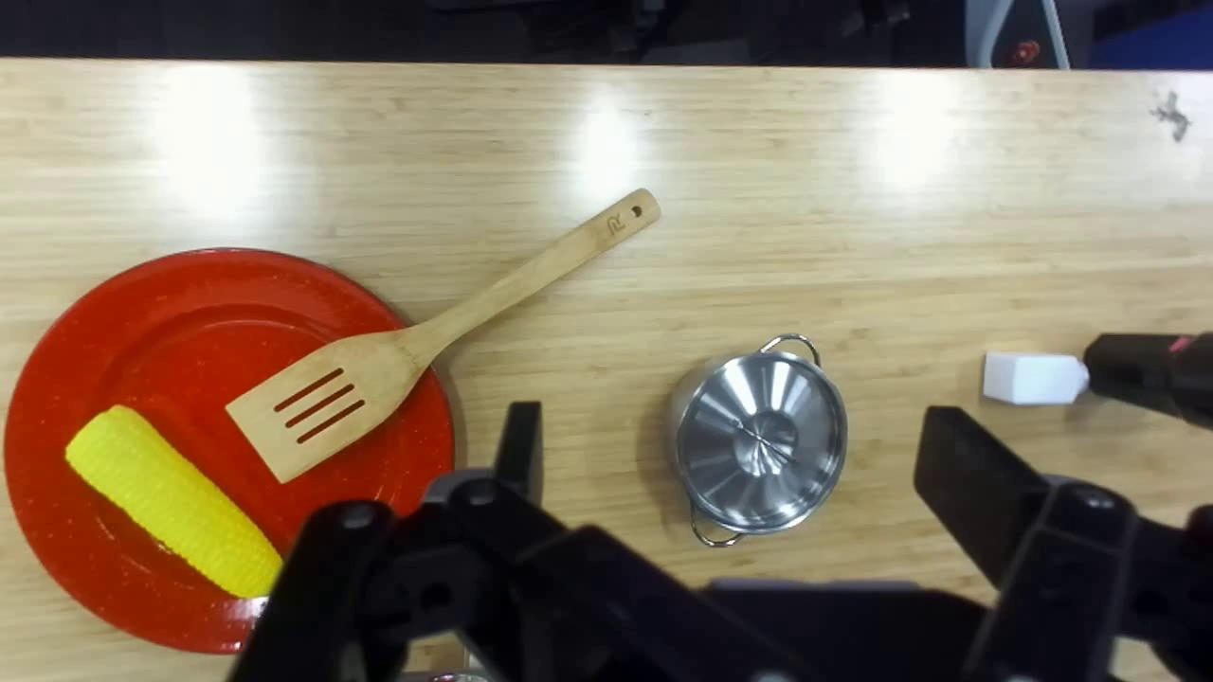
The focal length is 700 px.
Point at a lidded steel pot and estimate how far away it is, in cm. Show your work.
Location: (764, 446)
Opposite edges: (673, 464), (845, 414)
Apparent size = sqrt((845 - 673)**2 + (464 - 414)**2) = 179 px
Physical size ~ 12.2 cm
Depth = focal length * physical size / apparent size = 700 * 12.2 / 179 = 47.7 cm
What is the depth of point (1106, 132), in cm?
54.3
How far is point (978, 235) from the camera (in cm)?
53.2
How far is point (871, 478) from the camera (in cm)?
53.9
